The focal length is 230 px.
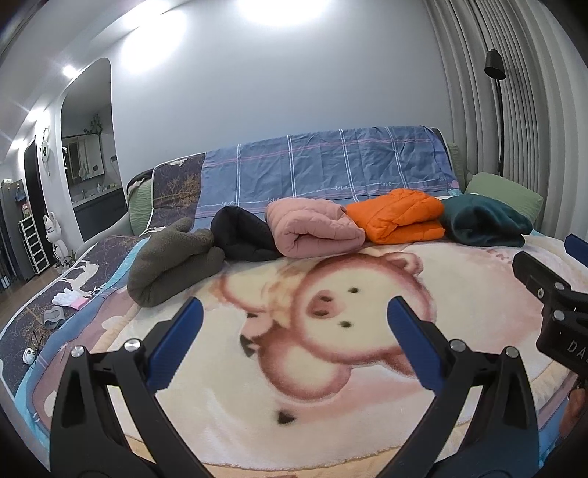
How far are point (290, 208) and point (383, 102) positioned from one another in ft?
4.032

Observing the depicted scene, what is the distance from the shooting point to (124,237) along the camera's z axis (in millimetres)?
833

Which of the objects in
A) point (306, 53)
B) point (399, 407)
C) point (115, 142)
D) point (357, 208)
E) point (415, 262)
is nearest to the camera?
point (399, 407)

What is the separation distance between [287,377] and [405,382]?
157 mm

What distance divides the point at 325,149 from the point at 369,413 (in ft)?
4.071

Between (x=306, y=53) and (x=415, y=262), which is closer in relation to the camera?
(x=415, y=262)

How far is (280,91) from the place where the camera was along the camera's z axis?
1.259 metres

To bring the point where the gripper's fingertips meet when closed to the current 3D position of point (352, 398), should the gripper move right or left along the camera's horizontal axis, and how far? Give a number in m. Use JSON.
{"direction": "right", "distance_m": 0.071}

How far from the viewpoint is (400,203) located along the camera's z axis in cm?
54.6

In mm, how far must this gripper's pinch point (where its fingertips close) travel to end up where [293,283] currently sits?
335

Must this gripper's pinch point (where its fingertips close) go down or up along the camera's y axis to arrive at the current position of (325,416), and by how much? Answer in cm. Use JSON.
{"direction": "down", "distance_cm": 17.4}

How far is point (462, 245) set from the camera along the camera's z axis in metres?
0.455

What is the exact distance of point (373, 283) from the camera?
0.414 meters

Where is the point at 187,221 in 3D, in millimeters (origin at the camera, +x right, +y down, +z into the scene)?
(-321, -38, 628)

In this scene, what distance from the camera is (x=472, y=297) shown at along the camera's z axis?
0.298 metres

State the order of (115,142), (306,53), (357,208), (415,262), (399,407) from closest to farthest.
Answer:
(399,407), (415,262), (357,208), (306,53), (115,142)

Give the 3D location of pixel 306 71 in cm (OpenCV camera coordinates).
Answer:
(7.9, -107.5, 120.8)

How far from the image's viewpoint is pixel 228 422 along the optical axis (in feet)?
0.628

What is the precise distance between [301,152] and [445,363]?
1.278m

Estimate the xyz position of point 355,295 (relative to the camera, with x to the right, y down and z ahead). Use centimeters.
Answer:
(11.3, 11.2, 39.3)

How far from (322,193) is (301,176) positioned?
151 millimetres

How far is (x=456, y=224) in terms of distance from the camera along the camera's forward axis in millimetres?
465

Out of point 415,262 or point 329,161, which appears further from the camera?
point 329,161

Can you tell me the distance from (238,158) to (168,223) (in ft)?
1.900

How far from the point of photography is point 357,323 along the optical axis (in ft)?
1.083

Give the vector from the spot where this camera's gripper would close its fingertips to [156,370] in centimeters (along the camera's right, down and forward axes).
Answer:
(-5.4, 1.9, -6.6)
